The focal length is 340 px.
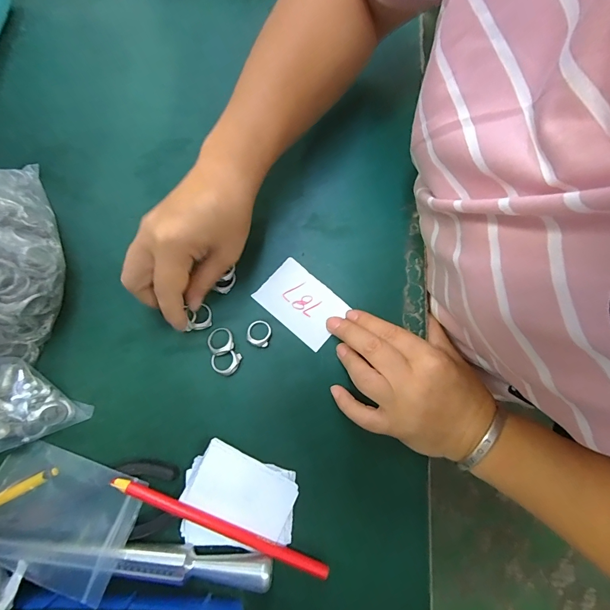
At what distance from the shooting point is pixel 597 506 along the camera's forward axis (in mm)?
210

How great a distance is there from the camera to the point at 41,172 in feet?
1.120

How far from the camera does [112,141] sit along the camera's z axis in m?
0.349

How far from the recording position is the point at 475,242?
21.5 cm

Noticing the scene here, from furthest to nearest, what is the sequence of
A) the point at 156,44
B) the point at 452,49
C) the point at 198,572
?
the point at 156,44 → the point at 198,572 → the point at 452,49

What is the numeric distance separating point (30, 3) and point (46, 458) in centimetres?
48.5

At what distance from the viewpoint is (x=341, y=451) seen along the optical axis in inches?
11.03

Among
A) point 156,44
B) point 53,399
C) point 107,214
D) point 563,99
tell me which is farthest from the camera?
point 156,44

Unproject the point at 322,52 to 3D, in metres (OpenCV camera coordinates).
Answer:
(0.013, -0.191, 0.259)

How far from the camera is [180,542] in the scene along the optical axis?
0.260 metres

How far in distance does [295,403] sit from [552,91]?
0.810 ft

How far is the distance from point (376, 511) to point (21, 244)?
34.3cm

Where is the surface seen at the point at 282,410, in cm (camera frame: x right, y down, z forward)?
(-1.8, 8.5, 27.9)

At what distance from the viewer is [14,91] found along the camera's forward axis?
36.6cm

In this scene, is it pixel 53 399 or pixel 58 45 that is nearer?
pixel 53 399

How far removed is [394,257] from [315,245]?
0.073 meters

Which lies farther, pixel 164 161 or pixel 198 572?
pixel 164 161

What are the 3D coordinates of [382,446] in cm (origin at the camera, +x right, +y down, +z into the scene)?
(6.2, 11.4, 27.8)

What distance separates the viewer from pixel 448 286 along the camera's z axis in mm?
250

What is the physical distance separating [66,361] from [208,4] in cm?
40.2

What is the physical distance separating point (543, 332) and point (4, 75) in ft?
1.798

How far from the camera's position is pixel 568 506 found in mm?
221

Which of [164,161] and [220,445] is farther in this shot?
[164,161]
